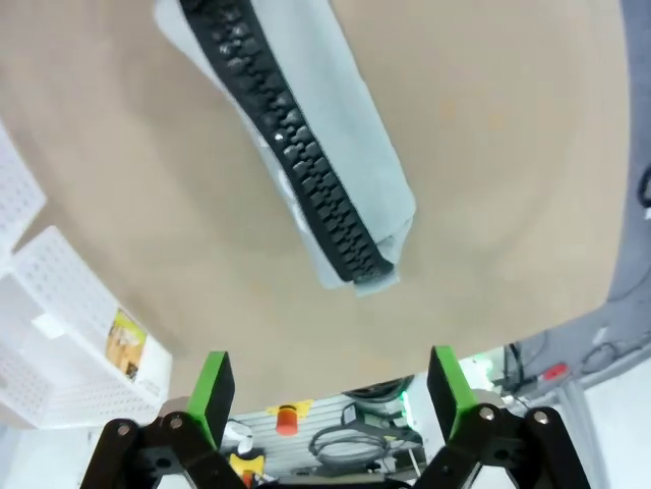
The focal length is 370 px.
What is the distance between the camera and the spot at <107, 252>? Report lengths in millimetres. 285 millimetres.
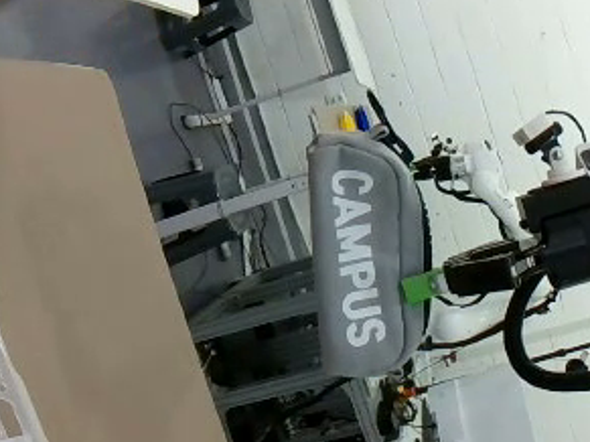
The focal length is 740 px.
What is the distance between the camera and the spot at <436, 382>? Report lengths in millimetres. 2616 millimetres.
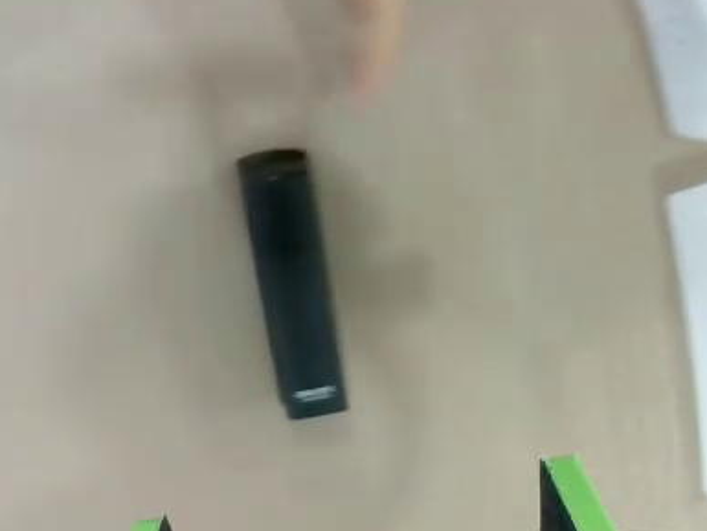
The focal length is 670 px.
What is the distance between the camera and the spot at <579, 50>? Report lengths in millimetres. 318 millimetres.
